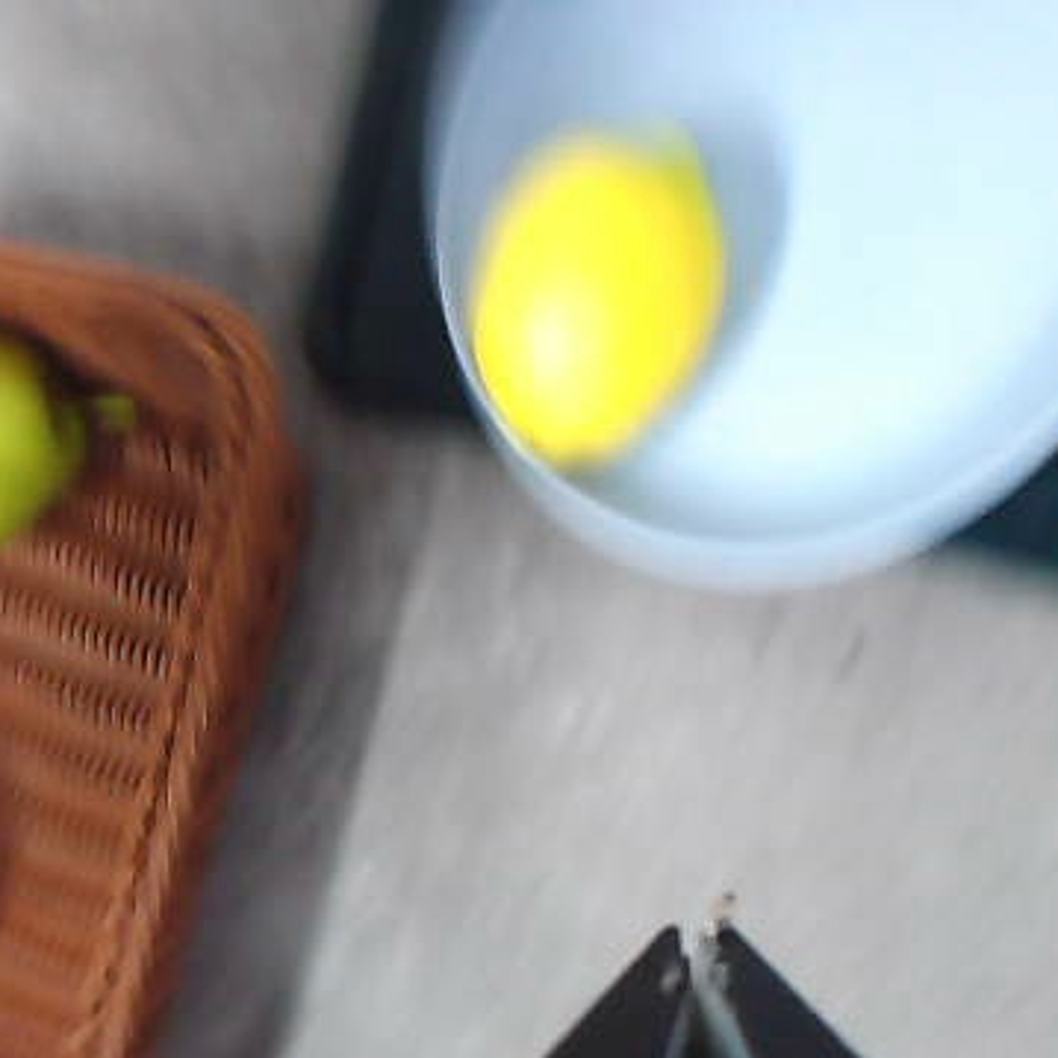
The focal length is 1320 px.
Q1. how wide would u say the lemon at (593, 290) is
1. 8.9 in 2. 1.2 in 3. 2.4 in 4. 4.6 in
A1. 3.

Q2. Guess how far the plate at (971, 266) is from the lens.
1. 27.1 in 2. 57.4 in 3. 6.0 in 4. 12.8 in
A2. 4.

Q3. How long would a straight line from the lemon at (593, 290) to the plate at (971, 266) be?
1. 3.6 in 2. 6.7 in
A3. 1.

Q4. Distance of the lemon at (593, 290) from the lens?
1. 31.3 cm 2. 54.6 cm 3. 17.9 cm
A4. 1.

